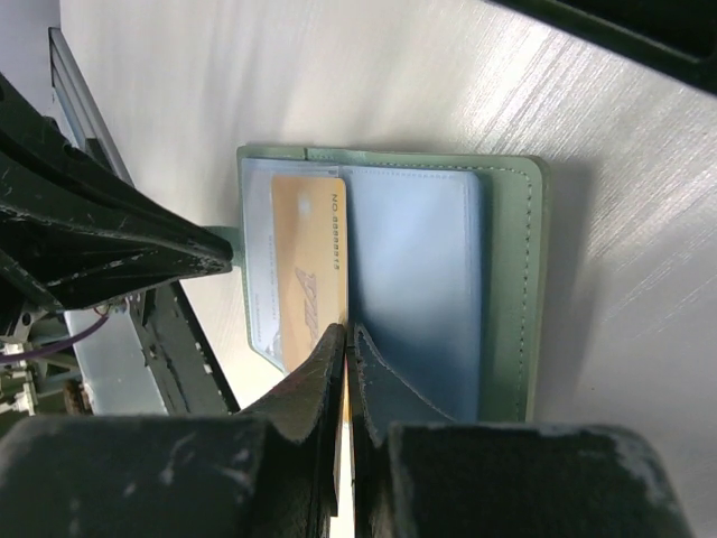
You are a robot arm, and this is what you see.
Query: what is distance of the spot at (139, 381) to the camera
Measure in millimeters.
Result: ~448 millimeters
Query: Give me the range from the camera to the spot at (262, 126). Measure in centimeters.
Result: ~19.4 centimeters
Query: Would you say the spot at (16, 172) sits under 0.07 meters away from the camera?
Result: No
